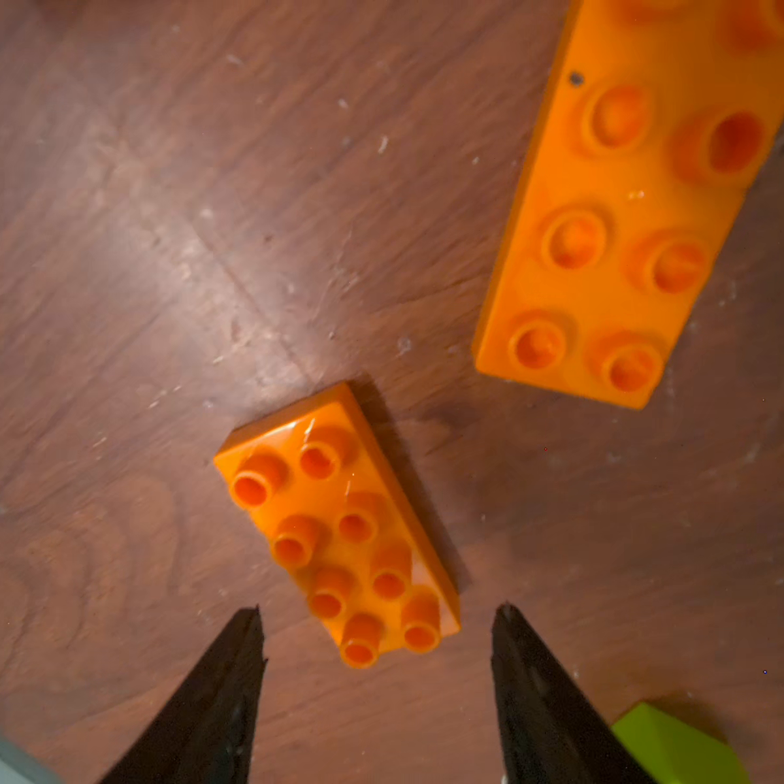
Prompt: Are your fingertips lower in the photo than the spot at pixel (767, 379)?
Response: Yes.

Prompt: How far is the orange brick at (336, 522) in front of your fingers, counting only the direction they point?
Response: 7 mm.

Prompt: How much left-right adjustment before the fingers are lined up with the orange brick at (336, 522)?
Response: 10 mm to the left.

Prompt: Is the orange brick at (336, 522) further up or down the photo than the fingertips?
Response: Up.

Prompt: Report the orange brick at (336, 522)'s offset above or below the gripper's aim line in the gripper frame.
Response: 23 mm up.

